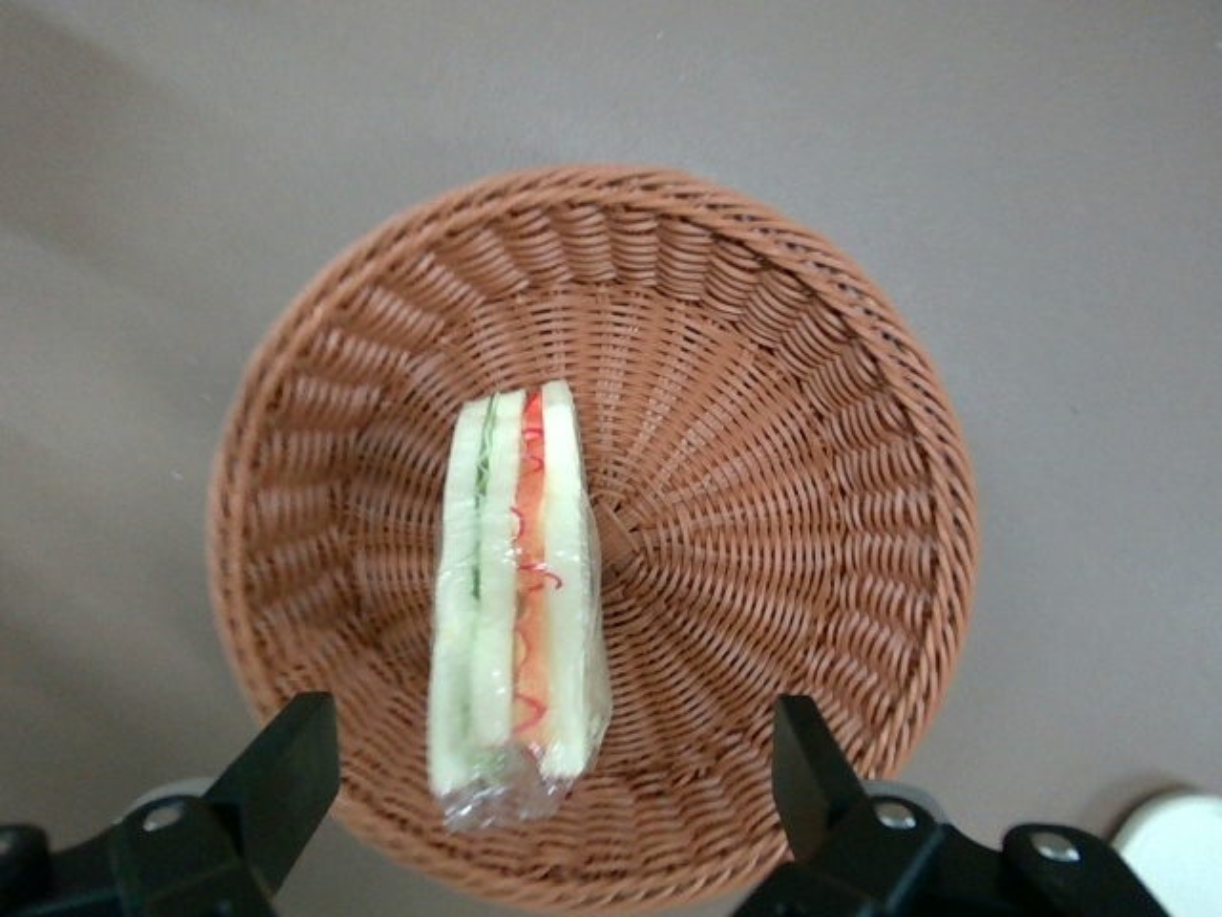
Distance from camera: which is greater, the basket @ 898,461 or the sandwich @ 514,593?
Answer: the basket
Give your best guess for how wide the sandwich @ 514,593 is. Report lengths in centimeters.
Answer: 5.5cm
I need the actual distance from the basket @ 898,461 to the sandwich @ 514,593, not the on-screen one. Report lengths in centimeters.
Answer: 15.7cm
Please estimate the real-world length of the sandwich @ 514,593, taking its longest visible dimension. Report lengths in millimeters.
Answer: 153mm
